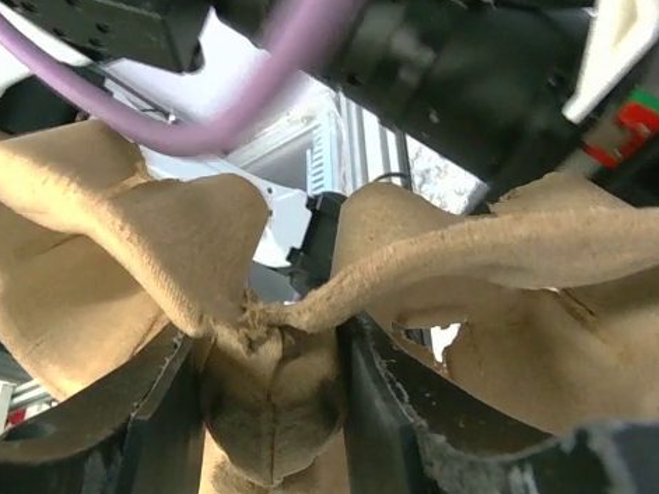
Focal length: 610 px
Input: Which object has the greater depth, the surface at x=649, y=86 or the surface at x=607, y=393?
[1] the surface at x=649, y=86 [2] the surface at x=607, y=393
Output: 2
Input: camera to the surface at x=529, y=402 distance pls
[1] 34.0cm [2] 16.4cm
Output: 2
Input: does the surface at x=133, y=333 sit further than 8cm away from the lens
[1] Yes [2] No
Output: 1
Input: Distance of the surface at x=567, y=410 from the lens?
[1] 1.9cm [2] 16.2cm [3] 7.9cm [4] 3.9cm
Output: 2
Input: What's the distance to the surface at x=444, y=121 from the camera position?
[1] 9.1cm [2] 17.8cm
Output: 2
Input: Give the depth of the surface at x=579, y=144 relative to the camera.
[1] 14.8cm [2] 31.8cm
Output: 1
Input: Estimate, in the real 3D scene, the distance from the surface at x=607, y=393 to the surface at x=567, y=410.
Output: 1.1cm
Input: Please determine how far apart the surface at x=579, y=144 and the surface at x=649, y=86 are.
[1] 4.3cm [2] 9.5cm [3] 0.9cm [4] 2.0cm
Output: 4
